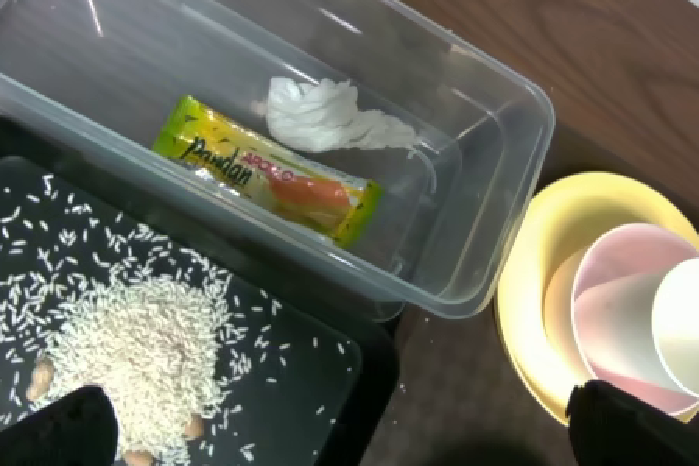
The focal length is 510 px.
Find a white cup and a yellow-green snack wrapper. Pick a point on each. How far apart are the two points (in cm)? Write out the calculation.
White cup: at (668, 323), depth ≈ 27.4 cm
Yellow-green snack wrapper: at (312, 194), depth ≈ 31.0 cm
Offset in the image plane ≈ 21.0 cm
Depth offset = 31.0 - 27.4 = 3.6 cm
Straight-line distance = √(offset in the image plane² + depth offset²) = √(21.0² + 3.6²) = 21.3 cm
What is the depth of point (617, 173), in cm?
38.9
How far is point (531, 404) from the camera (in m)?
0.338
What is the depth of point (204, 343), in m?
0.295
